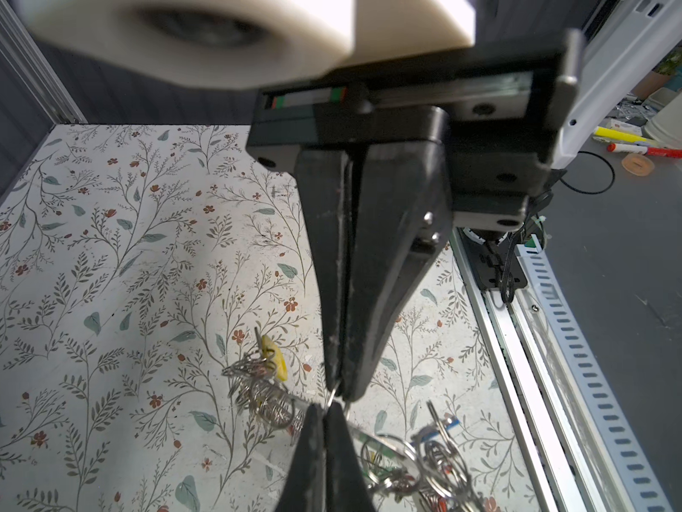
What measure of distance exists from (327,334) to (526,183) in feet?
0.271

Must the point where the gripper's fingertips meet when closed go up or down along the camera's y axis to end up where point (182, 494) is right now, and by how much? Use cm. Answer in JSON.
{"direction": "down", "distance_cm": 16.6}

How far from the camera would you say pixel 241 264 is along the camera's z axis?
40.6cm

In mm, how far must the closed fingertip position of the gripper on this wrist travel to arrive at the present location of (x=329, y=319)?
31

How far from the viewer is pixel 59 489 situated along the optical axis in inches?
10.24

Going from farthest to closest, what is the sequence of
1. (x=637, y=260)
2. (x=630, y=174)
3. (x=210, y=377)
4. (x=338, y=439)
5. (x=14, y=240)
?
1. (x=630, y=174)
2. (x=637, y=260)
3. (x=14, y=240)
4. (x=210, y=377)
5. (x=338, y=439)

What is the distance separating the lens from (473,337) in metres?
0.386

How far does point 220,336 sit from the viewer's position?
1.152 ft

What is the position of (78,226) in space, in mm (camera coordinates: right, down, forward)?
(-400, -41, 410)

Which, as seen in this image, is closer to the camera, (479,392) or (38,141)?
(479,392)

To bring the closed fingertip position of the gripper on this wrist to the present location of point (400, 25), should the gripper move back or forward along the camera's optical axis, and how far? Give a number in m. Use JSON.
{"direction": "back", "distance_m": 0.023}

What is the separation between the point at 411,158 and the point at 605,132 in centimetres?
79.2

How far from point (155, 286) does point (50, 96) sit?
1.562 feet

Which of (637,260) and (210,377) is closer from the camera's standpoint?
(210,377)

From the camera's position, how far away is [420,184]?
0.261 feet

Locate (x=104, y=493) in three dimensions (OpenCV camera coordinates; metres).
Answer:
(-0.230, 0.215, 0.263)

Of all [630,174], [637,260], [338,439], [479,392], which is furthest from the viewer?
[630,174]

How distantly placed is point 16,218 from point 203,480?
18.21 inches

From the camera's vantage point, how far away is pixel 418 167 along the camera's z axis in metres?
0.079

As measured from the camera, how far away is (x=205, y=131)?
54.6 cm

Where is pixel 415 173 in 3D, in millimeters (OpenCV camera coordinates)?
(20, -21, 80)

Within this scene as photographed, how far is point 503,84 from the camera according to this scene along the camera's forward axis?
0.079 metres

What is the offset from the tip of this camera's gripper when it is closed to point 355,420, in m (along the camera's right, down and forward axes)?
(0.022, 0.120, 0.228)

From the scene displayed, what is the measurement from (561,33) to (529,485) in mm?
386

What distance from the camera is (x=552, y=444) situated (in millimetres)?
332

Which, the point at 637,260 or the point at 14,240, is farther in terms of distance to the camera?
the point at 637,260

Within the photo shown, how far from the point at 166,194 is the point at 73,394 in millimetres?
286
